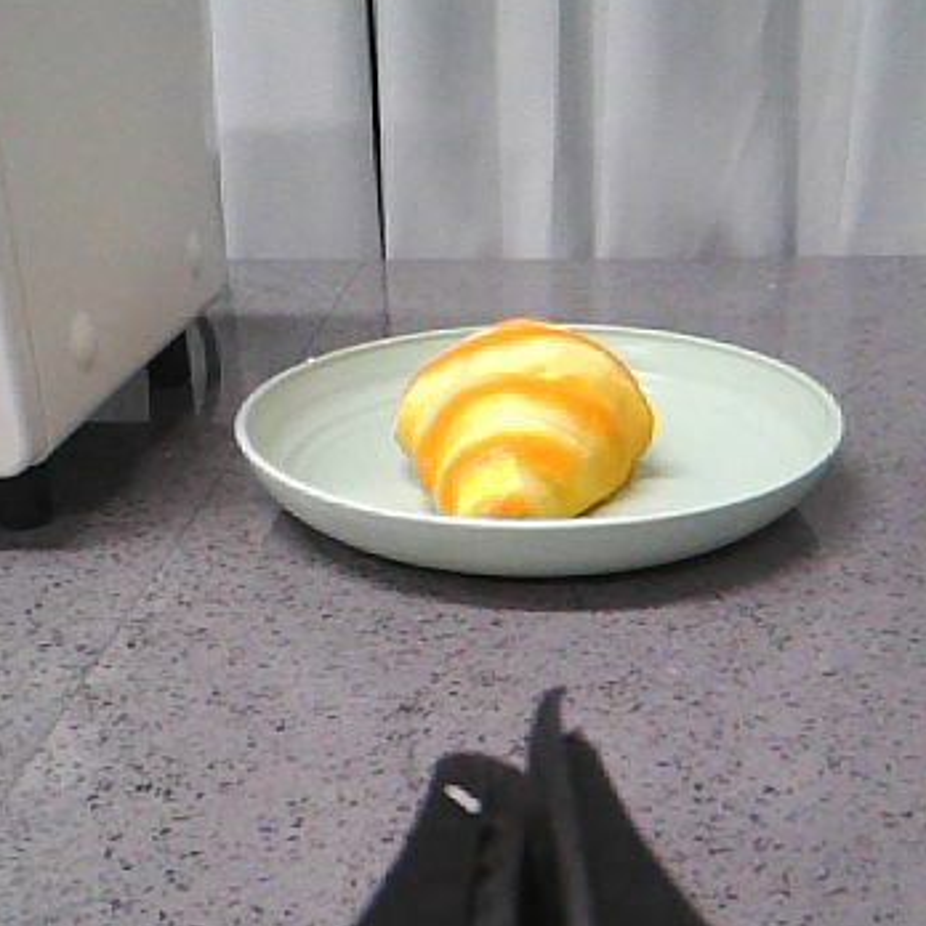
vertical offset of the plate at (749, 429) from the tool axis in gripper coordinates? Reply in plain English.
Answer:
In gripper coordinates, the vertical correction needed to align with the plate at (749, 429) is 71 millimeters down.
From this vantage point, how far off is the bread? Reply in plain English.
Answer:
The distance between the lens and the bread is 389 millimeters.
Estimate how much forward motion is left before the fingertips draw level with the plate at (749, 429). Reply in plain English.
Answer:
The forward distance from the fingertips along the tool axis to the plate is 343 millimeters.
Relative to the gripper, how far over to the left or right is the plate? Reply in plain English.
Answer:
Taken left-right from the claw, the plate is located 84 millimeters to the right.
